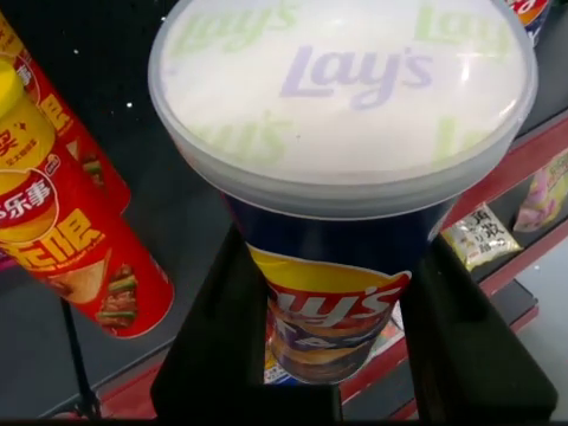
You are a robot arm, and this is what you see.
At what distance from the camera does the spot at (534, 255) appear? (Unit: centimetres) Close to 76.7 centimetres.
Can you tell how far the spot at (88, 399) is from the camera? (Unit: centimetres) The camera is 28.5 centimetres from the spot at (88, 399).
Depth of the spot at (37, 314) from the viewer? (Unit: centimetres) It's roughly 33.9 centimetres from the lens.
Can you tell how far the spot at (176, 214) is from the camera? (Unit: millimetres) The camera is 379 millimetres from the spot at (176, 214).
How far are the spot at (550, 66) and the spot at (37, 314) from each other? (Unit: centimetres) My estimate is 59.1 centimetres.
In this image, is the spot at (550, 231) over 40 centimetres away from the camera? yes
